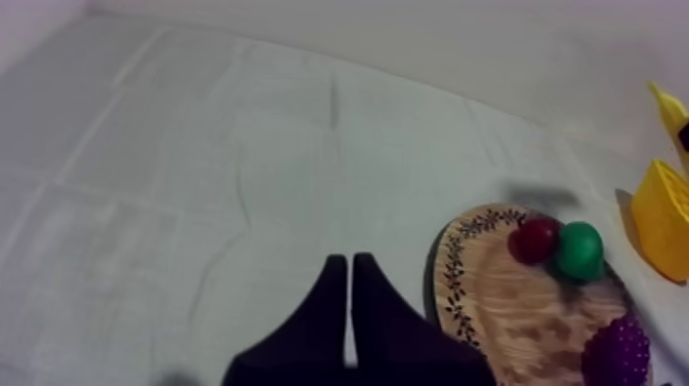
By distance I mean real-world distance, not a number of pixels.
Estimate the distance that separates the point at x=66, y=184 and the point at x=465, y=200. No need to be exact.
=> Looks like 45 cm.
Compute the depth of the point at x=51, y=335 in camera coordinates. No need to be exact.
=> Somewhere near 23 cm.
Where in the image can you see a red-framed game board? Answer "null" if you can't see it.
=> null
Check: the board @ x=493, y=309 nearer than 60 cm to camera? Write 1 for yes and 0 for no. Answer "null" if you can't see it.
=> 1
